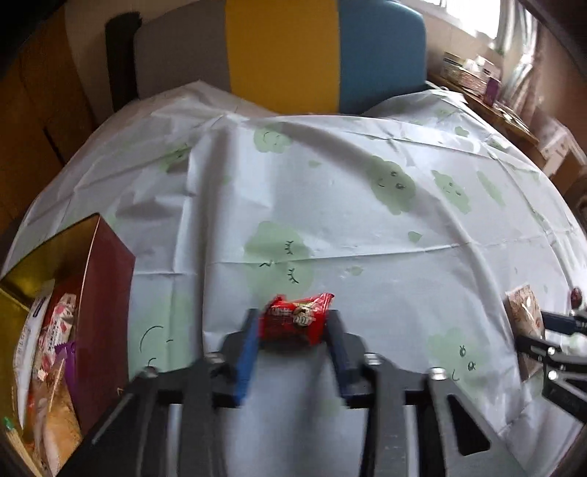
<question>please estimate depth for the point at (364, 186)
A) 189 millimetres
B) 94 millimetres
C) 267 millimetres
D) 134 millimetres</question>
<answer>A</answer>
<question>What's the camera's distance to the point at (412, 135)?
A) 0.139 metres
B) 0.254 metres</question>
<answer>B</answer>
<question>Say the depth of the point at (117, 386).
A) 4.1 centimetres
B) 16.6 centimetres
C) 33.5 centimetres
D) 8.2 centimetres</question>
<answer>D</answer>
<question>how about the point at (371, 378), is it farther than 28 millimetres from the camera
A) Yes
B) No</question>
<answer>A</answer>
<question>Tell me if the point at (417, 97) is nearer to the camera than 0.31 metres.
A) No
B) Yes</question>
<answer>A</answer>
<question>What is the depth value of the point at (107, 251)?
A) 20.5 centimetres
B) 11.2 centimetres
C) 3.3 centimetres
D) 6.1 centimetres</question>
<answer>B</answer>
